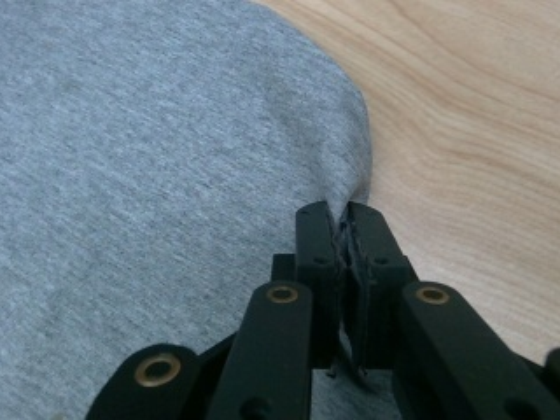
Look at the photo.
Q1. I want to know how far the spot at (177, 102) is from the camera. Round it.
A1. 11 cm

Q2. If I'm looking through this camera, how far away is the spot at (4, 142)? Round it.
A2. 11 cm

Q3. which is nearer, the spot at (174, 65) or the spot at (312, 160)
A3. the spot at (312, 160)

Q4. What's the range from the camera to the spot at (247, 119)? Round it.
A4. 10 cm

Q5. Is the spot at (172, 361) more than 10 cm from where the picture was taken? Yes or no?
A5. no

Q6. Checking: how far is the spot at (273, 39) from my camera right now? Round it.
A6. 13 cm

